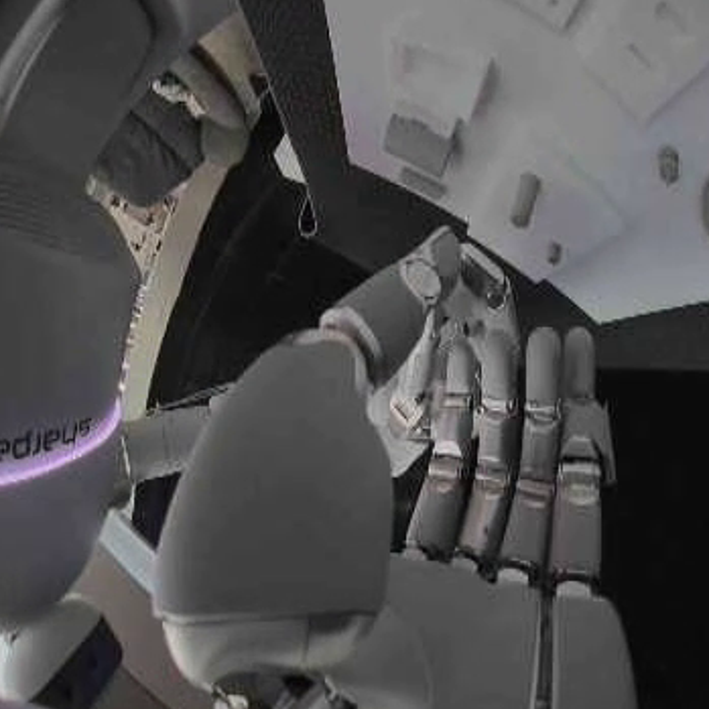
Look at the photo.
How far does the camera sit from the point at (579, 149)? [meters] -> The depth is 0.138 meters.
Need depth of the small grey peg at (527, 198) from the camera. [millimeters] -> Estimated at 181 millimeters.
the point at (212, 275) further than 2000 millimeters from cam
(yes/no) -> no
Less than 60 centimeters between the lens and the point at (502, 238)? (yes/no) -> yes
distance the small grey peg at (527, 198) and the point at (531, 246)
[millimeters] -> Just about 88 millimeters.
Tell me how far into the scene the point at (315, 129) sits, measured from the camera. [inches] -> 12.3 inches or so.
